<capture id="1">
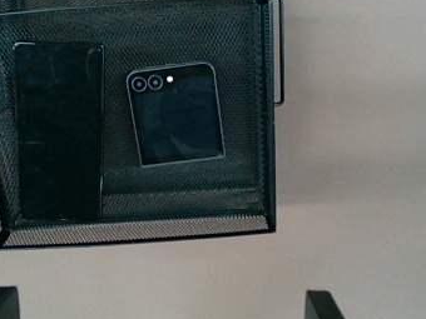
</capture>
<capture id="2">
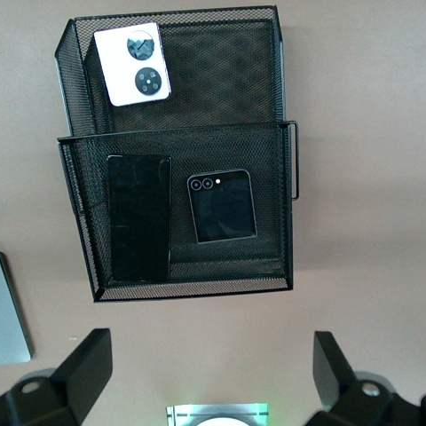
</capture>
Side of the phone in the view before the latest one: left.
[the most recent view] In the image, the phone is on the left.
